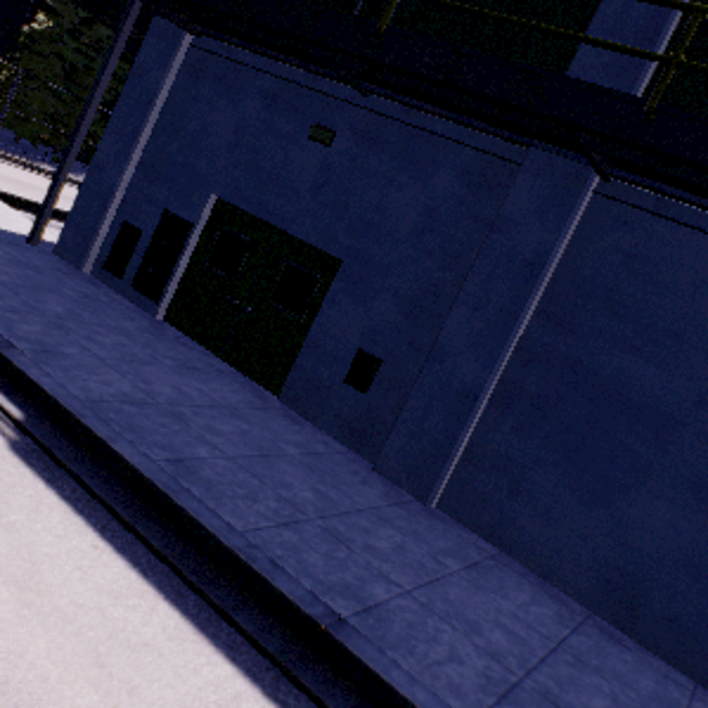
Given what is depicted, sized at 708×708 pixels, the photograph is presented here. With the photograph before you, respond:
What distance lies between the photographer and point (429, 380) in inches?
411

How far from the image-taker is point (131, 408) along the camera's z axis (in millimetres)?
8630

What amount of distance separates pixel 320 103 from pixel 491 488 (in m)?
6.52

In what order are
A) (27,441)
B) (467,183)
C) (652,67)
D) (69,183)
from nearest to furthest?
(27,441) → (652,67) → (467,183) → (69,183)

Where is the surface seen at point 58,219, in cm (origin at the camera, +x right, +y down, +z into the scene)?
(-802, -370, 2008)

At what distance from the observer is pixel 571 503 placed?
962 centimetres

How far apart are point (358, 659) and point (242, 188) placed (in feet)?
28.2

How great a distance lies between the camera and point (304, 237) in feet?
39.0

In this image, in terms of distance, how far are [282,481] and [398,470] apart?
2.34 meters

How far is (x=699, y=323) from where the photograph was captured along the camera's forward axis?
9.06 m

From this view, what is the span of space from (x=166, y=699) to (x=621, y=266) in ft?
23.8

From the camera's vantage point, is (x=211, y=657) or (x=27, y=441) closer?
(x=211, y=657)

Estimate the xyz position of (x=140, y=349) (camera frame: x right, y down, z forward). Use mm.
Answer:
(-3125, -100, 11038)

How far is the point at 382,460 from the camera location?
10.7m

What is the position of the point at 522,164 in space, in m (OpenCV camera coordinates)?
(2.25, -2.57, 10.06)

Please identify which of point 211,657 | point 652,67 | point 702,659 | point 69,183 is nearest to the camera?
point 211,657

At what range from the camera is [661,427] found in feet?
30.1

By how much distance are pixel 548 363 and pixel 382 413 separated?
2469 millimetres

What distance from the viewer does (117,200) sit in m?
13.9

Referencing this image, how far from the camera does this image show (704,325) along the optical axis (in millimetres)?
9035

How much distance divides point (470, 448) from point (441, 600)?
116 inches

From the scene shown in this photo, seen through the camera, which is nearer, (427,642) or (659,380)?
(427,642)

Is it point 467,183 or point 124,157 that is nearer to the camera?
point 467,183
